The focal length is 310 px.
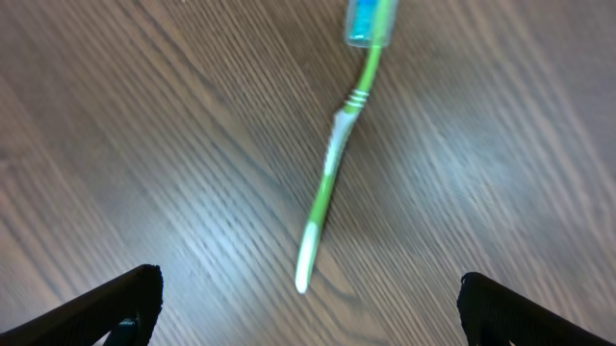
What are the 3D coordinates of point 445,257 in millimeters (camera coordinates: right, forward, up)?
(83, 191, -51)

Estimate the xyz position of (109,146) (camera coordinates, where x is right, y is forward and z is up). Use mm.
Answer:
(-131, 203, 18)

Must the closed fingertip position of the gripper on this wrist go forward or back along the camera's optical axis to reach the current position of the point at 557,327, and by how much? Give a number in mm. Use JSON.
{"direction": "back", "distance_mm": 34}

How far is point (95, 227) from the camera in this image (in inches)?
8.53

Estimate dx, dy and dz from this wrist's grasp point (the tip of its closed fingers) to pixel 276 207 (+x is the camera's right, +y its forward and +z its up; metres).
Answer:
(-0.019, 0.102, 0.013)

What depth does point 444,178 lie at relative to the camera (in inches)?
7.15

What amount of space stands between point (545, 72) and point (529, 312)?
0.150 metres

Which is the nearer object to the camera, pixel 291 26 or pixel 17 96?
pixel 291 26

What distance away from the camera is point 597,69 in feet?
0.530

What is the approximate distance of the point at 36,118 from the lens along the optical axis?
206 millimetres

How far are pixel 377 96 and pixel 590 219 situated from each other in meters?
0.140

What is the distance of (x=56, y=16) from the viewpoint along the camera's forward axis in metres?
0.191

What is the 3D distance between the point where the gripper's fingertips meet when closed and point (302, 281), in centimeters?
11.0

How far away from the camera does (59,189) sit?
0.703 ft

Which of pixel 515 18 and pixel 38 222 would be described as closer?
pixel 515 18

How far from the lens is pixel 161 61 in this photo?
18.8 cm

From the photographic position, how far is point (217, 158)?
0.196 meters

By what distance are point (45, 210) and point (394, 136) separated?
0.799 ft

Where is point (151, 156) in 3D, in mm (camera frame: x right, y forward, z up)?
(-102, 201, 12)

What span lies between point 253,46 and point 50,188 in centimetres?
17.4

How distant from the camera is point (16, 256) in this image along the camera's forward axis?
230mm

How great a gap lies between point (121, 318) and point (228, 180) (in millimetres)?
125

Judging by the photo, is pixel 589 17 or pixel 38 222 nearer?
pixel 589 17

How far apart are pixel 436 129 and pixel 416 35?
5.3cm

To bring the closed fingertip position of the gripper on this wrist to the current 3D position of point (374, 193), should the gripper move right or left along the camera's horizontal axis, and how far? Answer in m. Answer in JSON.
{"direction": "right", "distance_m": 0.041}
